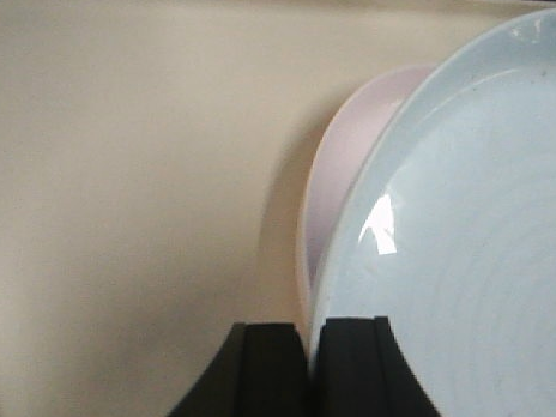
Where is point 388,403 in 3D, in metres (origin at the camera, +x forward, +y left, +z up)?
(0.083, -0.016, -0.028)

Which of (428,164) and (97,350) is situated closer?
(428,164)

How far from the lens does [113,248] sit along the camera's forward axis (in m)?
0.200

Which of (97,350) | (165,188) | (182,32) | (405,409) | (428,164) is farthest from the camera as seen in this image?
(182,32)

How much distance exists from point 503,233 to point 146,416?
12.2 cm

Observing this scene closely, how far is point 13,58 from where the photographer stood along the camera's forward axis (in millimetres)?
203

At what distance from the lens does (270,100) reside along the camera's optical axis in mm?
245

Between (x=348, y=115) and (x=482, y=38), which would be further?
(x=348, y=115)

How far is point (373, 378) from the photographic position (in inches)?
3.50

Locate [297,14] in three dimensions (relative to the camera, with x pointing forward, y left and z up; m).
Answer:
(0.263, -0.009, 0.086)

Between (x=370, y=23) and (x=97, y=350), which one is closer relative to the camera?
(x=97, y=350)

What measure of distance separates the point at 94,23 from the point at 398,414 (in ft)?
0.617

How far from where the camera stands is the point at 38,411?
176mm

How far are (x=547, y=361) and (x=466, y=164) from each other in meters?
0.057

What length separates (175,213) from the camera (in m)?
0.213

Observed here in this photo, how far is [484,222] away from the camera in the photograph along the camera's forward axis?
0.153 m

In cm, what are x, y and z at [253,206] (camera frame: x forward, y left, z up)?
(22.7, 0.9, 0.1)

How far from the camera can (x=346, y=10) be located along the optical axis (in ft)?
0.905

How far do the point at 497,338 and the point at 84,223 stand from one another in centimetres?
13.3

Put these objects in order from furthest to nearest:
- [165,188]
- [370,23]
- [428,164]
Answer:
[370,23]
[165,188]
[428,164]

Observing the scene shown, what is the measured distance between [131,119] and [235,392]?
15.1cm

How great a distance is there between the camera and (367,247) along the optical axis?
13.8 cm

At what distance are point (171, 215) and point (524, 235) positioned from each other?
11.8 cm
